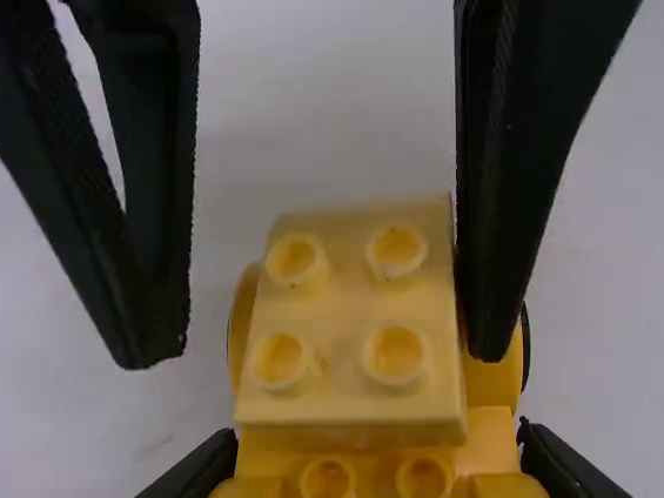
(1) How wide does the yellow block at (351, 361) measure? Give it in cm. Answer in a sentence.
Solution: To grasp the yellow block at (351, 361), the gripper must open about 3.3 centimeters.
